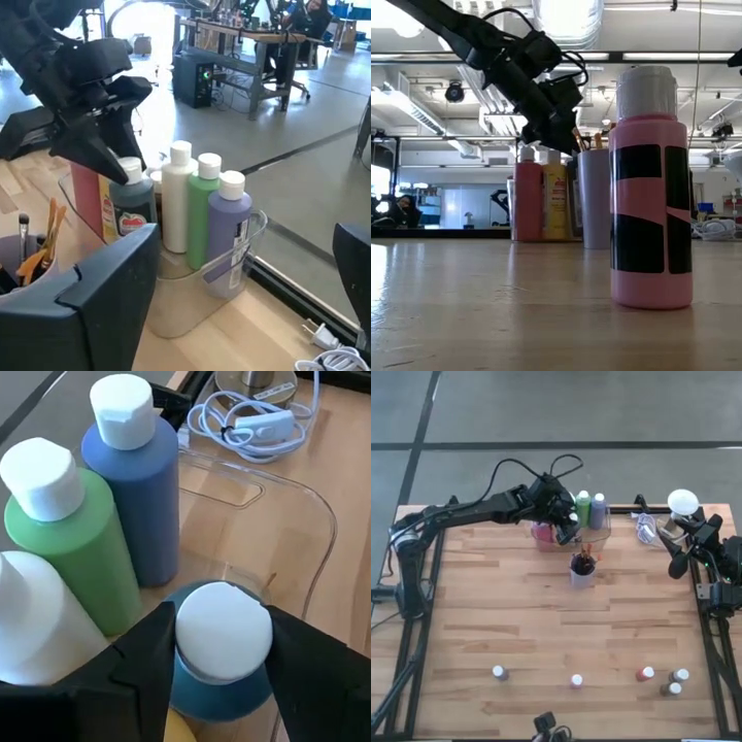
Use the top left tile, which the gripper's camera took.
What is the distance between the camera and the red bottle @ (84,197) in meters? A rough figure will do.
0.5 m
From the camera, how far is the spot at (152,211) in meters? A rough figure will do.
0.4 m
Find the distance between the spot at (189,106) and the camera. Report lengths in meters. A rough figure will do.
3.7 m
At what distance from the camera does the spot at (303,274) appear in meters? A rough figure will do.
1.6 m
